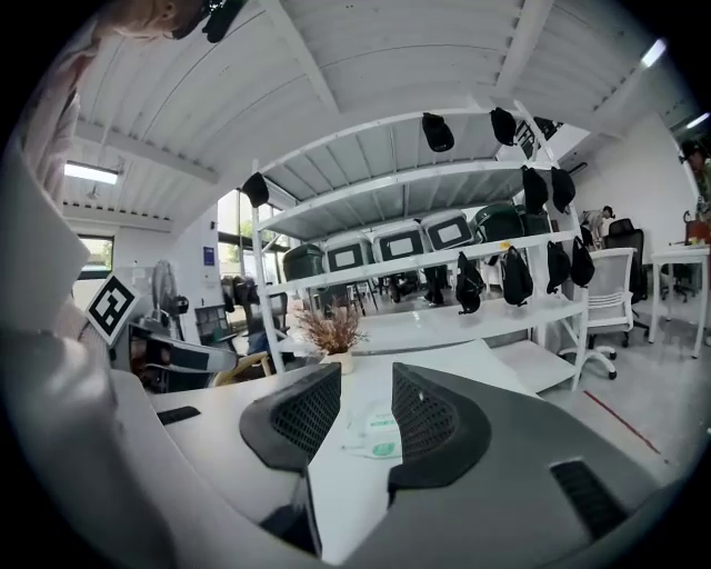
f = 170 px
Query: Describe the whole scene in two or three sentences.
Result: A gripper reaches over a white table in a bright indoor workspace with a sloped, beamed ceiling. Behind the table stands a white metal rack with black bags or caps hanging from it and a row of bins on a shelf. Office chairs, a fan and other furniture fill the background.
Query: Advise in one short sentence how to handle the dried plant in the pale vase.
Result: Hold it gently by the vase and keep it upright so the brittle stems don't break.
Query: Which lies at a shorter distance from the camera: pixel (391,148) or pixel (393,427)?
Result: pixel (393,427)
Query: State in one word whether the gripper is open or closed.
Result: Open
